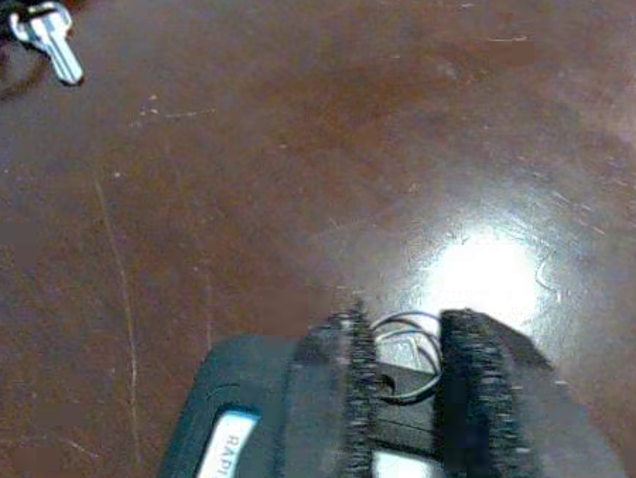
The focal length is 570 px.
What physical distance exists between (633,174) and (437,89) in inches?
2.36

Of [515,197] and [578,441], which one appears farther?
[515,197]

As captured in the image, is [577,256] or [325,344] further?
[577,256]

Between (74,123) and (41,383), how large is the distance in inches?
3.48

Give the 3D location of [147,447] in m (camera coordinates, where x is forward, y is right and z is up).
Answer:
(0.115, -0.034, -0.042)

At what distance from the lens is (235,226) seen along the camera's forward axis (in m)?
0.15

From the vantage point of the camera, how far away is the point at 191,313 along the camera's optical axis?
13.3cm

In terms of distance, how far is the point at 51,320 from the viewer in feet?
0.45

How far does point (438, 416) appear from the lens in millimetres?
103

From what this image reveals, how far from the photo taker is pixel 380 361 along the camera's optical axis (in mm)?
120

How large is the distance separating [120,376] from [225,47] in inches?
4.65

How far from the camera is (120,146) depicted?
0.17 meters

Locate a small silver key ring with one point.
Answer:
(407, 354)

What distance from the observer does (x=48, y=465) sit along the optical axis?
116 millimetres

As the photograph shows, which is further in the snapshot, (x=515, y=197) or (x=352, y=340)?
(x=515, y=197)

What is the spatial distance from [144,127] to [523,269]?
0.12 meters

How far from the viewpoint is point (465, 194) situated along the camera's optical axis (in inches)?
5.66

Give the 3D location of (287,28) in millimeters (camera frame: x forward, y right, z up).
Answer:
(198, -10, 72)
